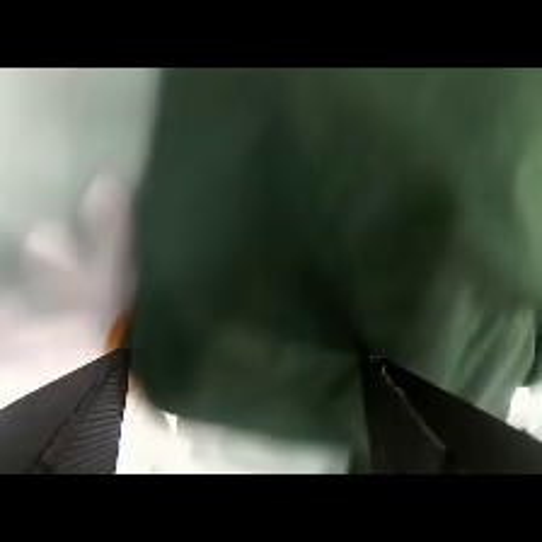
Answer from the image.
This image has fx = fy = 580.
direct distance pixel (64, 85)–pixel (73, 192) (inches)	1
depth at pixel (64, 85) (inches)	5
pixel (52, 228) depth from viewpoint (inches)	6
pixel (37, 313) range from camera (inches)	6
